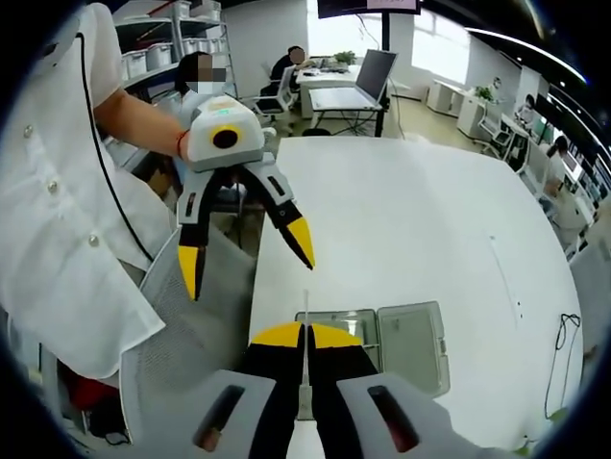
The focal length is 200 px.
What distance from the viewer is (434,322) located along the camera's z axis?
25.2 centimetres

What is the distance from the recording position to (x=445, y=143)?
7.236ft

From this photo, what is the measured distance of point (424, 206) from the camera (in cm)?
44.6

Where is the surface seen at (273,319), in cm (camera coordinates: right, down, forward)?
(-5.3, 14.7, 30.6)

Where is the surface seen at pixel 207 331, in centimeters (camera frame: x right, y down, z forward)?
(-14.5, 15.1, 25.0)

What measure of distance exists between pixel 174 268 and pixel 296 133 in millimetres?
2406

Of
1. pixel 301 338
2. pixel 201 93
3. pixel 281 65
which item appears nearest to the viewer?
pixel 301 338

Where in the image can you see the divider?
(305,306)

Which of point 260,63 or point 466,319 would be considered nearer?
point 466,319

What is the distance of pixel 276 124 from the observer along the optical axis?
2.436 metres

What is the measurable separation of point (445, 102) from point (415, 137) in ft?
7.084

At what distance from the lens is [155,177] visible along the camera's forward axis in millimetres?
1296

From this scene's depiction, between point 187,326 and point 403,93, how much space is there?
524.0cm

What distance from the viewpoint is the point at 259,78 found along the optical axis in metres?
2.663

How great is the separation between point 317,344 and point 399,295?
289mm

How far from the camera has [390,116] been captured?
2.725m

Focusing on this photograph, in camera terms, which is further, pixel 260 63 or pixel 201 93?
pixel 260 63

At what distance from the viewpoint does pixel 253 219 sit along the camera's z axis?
4.385ft
